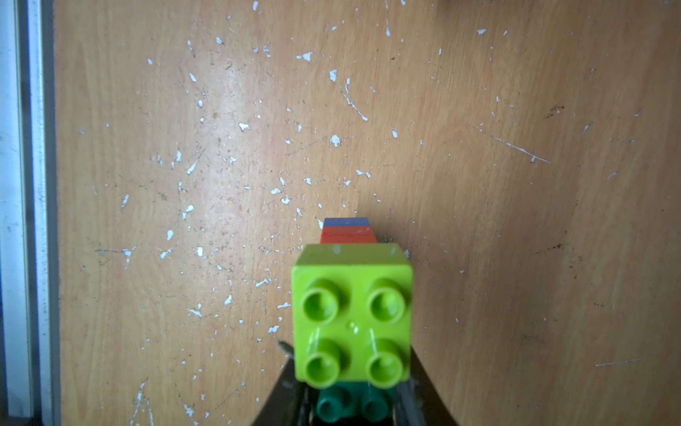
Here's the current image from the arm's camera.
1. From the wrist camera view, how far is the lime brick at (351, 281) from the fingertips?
5 cm
